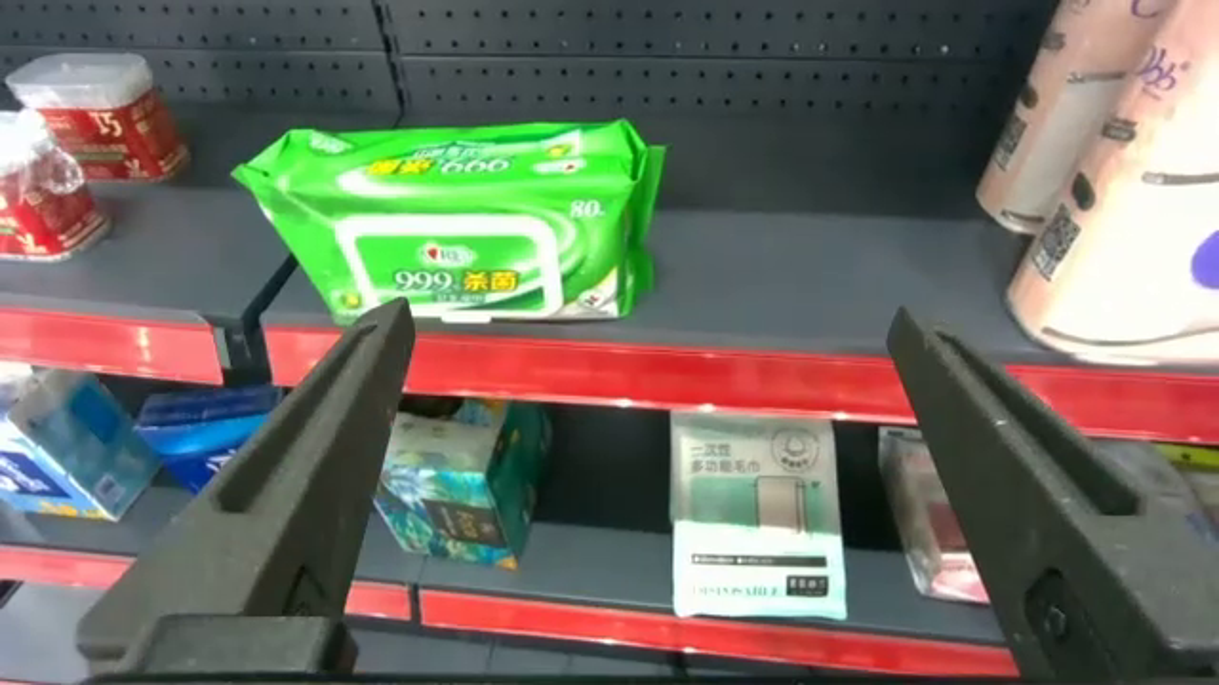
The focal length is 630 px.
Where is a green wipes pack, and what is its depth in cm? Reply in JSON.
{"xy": [467, 225], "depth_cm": 31.0}
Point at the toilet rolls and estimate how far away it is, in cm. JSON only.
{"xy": [1117, 191], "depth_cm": 28.8}
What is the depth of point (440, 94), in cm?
56.4
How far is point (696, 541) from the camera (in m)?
0.629
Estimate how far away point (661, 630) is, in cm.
64.0
